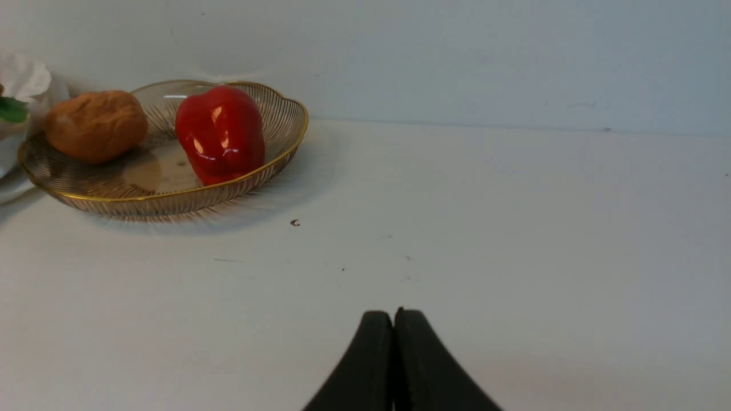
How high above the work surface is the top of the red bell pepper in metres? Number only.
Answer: 0.074
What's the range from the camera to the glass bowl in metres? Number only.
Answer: 0.475
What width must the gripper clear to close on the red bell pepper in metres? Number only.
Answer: 0.069
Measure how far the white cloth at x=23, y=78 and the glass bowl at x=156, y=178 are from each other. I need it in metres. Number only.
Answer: 0.184
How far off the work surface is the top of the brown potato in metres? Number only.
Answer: 0.063
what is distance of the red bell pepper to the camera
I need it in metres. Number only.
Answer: 0.428
